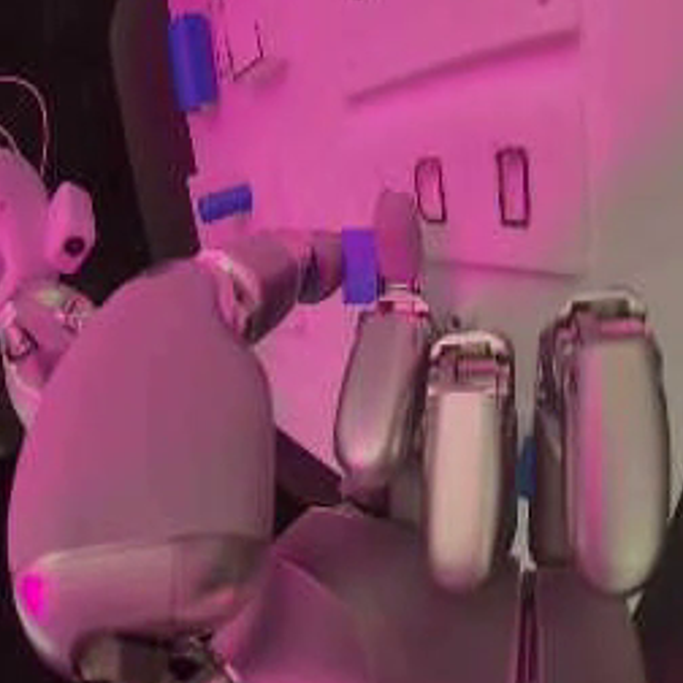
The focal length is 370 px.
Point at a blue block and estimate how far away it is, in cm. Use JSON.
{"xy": [191, 36], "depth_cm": 24.3}
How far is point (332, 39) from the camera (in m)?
0.166
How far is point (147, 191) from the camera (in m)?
0.493
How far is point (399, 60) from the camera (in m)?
0.140
